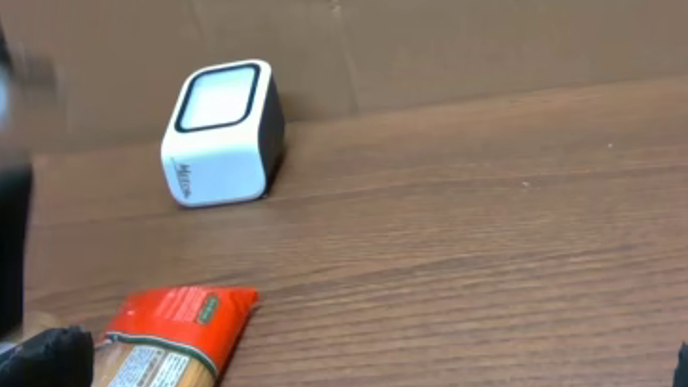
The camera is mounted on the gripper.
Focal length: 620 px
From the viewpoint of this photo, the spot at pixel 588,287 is 14 inches away.
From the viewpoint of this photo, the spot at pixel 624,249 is 15 inches away.
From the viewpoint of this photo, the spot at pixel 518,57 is 24 inches away.
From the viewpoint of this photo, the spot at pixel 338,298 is 16 inches away.
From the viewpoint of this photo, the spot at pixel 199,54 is 27 inches away.
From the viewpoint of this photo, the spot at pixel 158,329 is 14 inches away.
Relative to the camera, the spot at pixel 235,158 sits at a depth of 21 inches.
